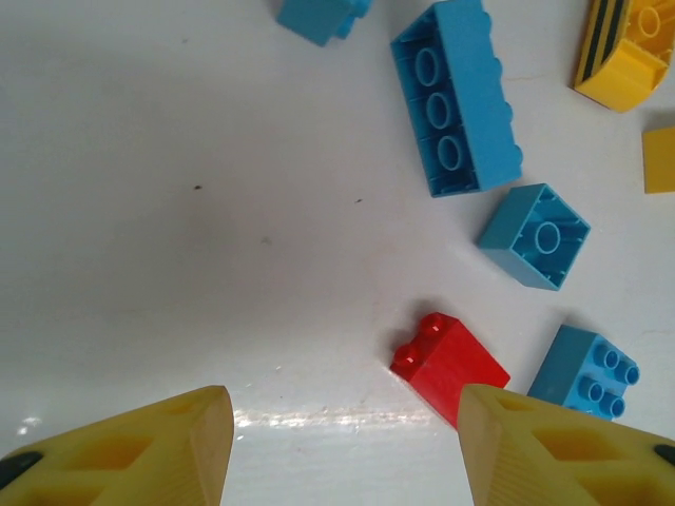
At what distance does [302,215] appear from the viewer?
5.98 inches

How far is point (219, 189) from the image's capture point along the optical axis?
0.465ft

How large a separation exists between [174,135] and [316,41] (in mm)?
61

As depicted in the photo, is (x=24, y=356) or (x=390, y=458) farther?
(x=390, y=458)

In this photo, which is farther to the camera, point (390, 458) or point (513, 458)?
point (390, 458)

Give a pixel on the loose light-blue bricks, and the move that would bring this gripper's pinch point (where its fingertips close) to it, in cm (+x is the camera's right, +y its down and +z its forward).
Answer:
[456,100], offset (4.0, -8.8, 5.1)

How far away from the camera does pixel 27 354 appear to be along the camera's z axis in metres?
0.12

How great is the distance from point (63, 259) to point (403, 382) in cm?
12.9

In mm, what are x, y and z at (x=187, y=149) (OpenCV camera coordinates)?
(-50, -34, 138)

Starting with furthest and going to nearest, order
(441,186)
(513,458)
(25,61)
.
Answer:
1. (441,186)
2. (25,61)
3. (513,458)

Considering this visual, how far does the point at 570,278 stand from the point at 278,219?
14.4 centimetres

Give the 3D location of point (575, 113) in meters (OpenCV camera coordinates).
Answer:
(0.113, -0.066, 0.195)

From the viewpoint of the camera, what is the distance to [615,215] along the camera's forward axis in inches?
8.15

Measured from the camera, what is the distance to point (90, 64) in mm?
127

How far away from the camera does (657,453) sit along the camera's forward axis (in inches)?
2.43

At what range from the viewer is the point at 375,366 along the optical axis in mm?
165

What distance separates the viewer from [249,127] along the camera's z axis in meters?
0.14

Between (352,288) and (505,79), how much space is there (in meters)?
0.11
